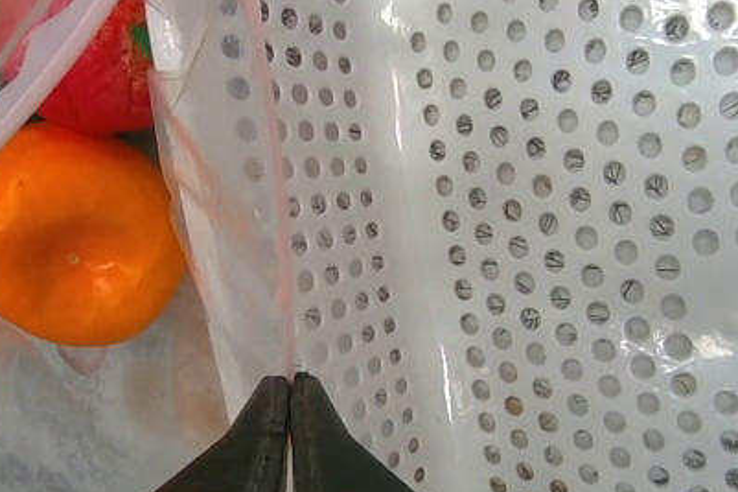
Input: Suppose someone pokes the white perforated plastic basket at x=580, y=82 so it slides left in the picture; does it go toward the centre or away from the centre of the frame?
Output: toward the centre
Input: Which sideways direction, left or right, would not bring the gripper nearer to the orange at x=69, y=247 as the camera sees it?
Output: right
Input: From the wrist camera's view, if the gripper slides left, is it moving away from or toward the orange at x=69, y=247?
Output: toward
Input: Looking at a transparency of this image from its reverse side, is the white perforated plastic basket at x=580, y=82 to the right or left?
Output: left
